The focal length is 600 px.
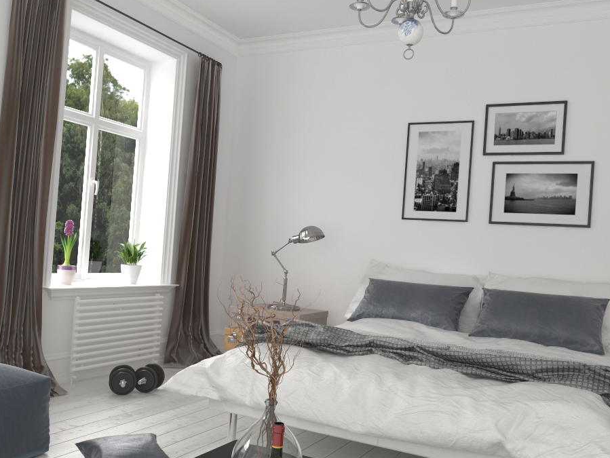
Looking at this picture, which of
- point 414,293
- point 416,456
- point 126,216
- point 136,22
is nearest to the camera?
point 416,456

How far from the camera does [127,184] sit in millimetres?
5196

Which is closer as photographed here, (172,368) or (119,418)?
(119,418)

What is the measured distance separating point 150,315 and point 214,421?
5.06ft

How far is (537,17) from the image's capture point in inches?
182

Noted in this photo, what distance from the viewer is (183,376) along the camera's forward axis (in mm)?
3027

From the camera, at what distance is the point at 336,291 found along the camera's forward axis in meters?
5.27

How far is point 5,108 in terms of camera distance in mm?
3723

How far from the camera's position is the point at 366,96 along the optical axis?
5.26 metres

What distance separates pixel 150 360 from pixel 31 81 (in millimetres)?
2380

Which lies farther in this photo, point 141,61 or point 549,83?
point 141,61

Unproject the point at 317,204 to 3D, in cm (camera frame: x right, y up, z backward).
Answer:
(11, 22, -542)

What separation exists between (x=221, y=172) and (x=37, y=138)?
6.88 feet

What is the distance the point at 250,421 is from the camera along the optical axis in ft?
11.8

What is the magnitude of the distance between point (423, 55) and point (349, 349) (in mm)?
2898

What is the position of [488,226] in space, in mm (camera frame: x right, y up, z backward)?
(1439, 16, -4699)

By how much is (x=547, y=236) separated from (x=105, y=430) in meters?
3.32

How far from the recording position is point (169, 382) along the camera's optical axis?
9.87 feet

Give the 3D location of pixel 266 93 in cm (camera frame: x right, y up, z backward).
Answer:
(-37, 129, -575)

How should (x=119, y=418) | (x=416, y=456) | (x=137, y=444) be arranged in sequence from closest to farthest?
(x=137, y=444) < (x=416, y=456) < (x=119, y=418)

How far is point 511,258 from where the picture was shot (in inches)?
181

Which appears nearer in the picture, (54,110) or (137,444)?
(137,444)

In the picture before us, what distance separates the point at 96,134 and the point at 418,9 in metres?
3.10
